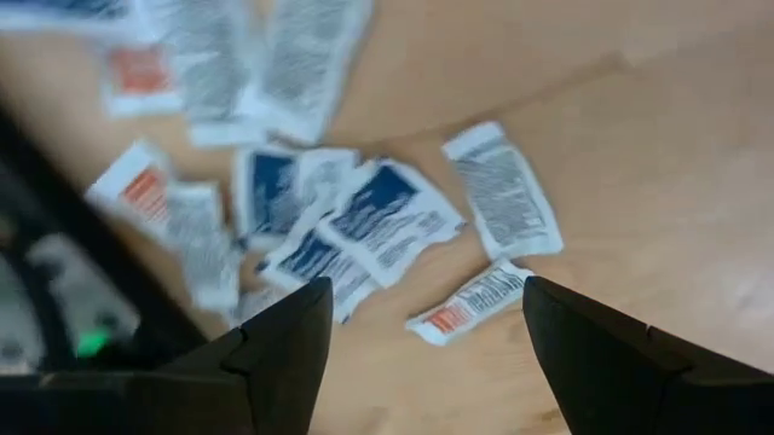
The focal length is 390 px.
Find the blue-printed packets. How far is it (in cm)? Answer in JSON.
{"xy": [362, 224], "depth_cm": 15.9}
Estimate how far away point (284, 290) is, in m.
0.176
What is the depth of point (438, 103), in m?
0.136
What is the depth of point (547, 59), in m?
0.128
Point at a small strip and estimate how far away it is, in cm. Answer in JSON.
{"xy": [471, 301], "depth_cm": 17.9}
